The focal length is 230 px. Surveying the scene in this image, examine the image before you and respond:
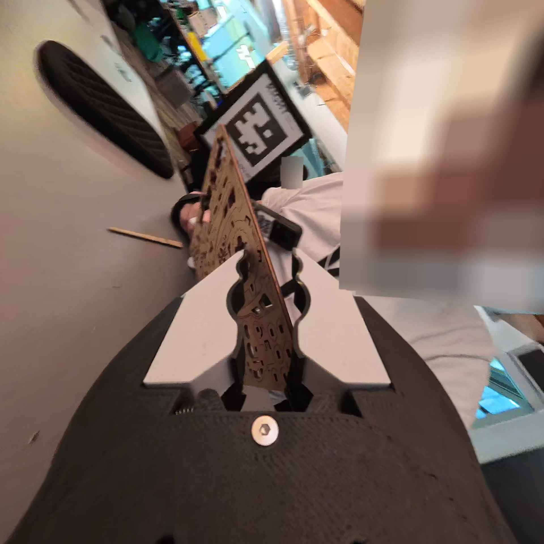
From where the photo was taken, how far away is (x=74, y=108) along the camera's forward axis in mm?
262

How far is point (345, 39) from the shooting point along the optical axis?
390.7cm

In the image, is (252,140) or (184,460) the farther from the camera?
(252,140)

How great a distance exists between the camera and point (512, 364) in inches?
121.13

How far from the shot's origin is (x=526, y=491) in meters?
1.632

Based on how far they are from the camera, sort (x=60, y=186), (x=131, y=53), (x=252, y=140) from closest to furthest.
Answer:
(x=60, y=186)
(x=252, y=140)
(x=131, y=53)

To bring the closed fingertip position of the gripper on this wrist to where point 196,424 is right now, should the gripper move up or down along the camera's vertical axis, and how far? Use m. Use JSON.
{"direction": "down", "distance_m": 0.049}

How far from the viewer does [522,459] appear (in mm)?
2053

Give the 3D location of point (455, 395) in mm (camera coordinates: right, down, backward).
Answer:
(239, 161, -297)

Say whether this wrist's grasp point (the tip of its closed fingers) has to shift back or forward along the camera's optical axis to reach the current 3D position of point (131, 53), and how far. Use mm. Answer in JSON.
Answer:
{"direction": "forward", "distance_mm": 2951}

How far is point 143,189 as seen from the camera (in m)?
0.310

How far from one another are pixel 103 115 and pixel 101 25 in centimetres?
60.0

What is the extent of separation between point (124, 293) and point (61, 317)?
0.052 metres

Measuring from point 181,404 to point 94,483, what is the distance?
0.069 feet

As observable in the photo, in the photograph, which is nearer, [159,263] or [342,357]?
[342,357]

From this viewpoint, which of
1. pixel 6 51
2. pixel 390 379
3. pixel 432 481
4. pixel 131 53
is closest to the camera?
pixel 432 481

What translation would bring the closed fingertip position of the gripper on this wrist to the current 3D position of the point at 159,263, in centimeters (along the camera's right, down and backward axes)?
(-12.7, 0.4, -10.5)

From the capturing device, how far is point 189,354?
72mm

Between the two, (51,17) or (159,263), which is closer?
(159,263)

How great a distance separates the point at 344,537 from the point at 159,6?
2.681 meters

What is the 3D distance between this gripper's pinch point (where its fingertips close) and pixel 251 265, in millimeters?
18

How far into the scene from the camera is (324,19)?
175.80 inches

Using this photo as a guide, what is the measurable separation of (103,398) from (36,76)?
36.2cm

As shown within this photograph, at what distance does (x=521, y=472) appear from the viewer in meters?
1.848

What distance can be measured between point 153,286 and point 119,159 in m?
0.190

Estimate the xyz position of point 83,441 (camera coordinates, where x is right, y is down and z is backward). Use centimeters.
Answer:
(-4.3, 3.9, -5.2)

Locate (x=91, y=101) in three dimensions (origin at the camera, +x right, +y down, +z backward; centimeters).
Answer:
(-21.6, -20.3, -27.2)
